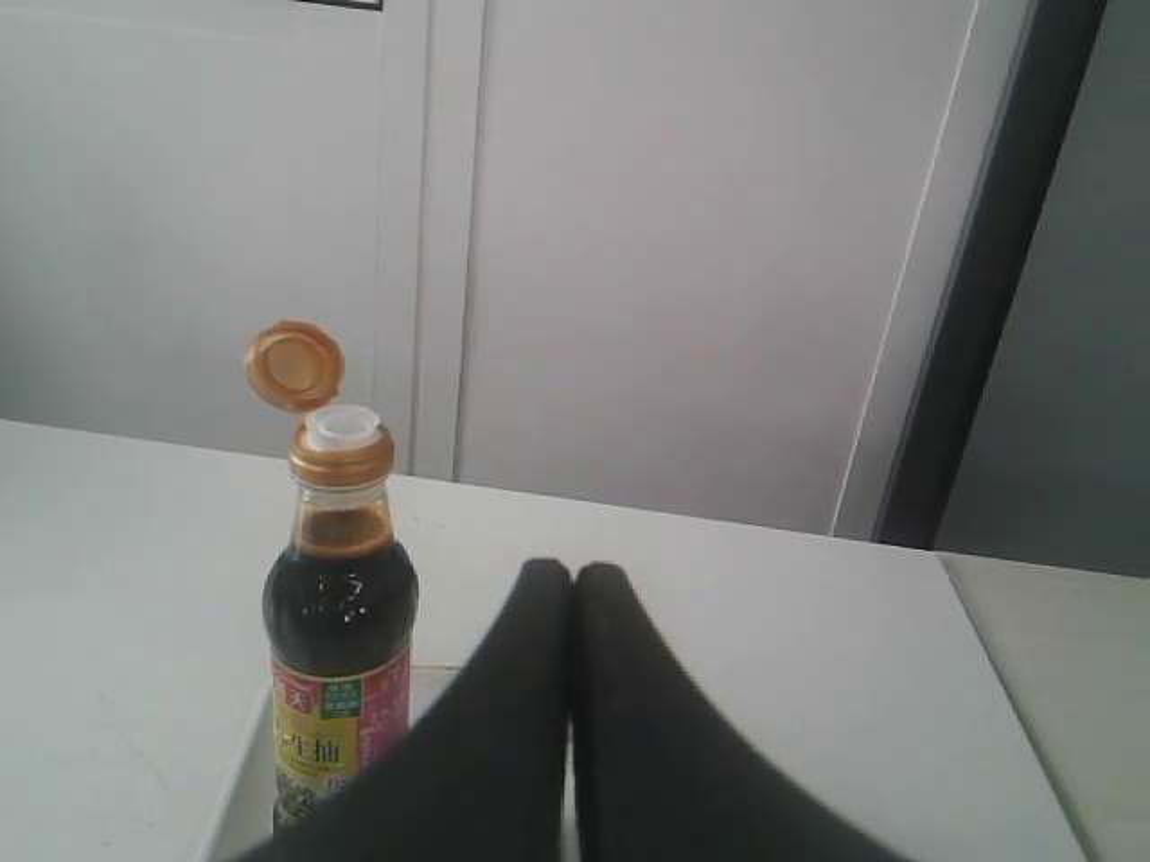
**Question:** Which side of the frame should the arm head for if it wants to touch the bottle seen at x=336, y=631: right or left?
**Answer:** Left

**Question:** Someone facing the camera is told to glance toward the open cap seen at x=295, y=367. With 12 o'clock straight ahead, should they glance nearer 3 o'clock or 9 o'clock?
**Answer:** 3 o'clock

**Question:** If you kept only the pixel columns with index below width / 2, would the bottle seen at x=336, y=631 still be visible?
**Answer:** Yes

